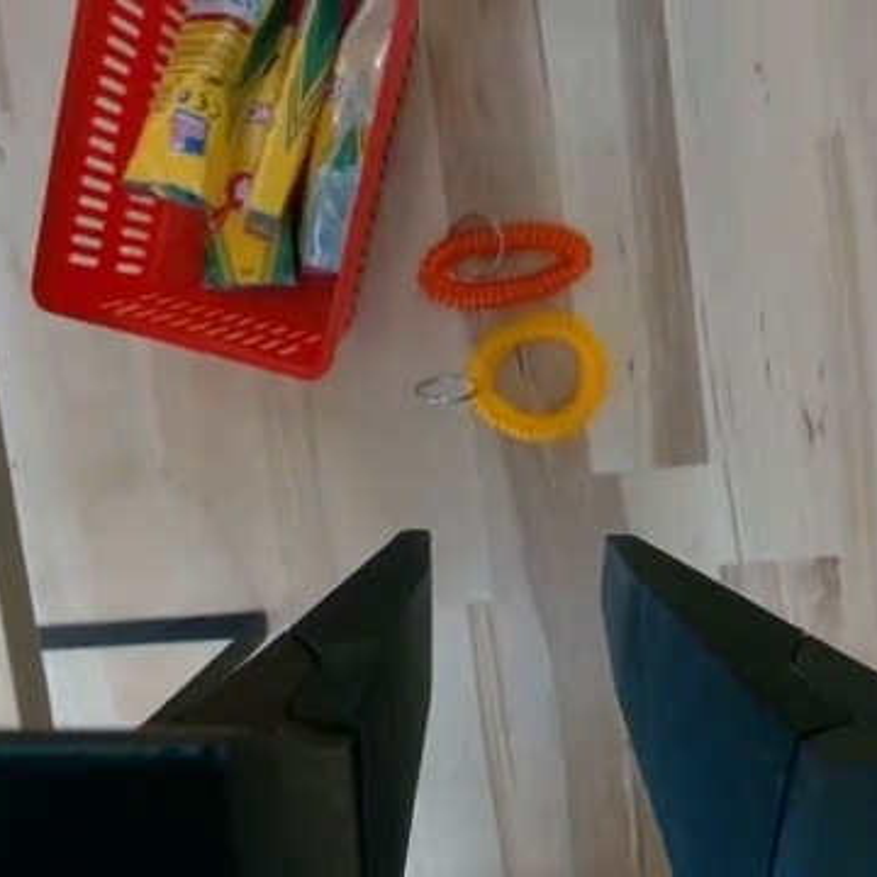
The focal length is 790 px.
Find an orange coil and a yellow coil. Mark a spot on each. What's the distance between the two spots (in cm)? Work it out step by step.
Orange coil: pixel (468, 293), depth: about 30.0 cm
Yellow coil: pixel (527, 427), depth: about 30.7 cm
Difference in the image plane: about 5.6 cm
Depth difference = 30.7 - 30.0 = 0.7 cm
Straight-line distance = sqrt(difference in the image plane^2 + depth difference^2) = sqrt(5.6^2 + 0.7^2) = 5.6 cm
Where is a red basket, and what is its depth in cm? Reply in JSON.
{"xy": [115, 271], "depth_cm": 30.8}
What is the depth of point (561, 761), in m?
0.33
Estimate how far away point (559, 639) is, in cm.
31.9
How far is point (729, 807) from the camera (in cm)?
7.0
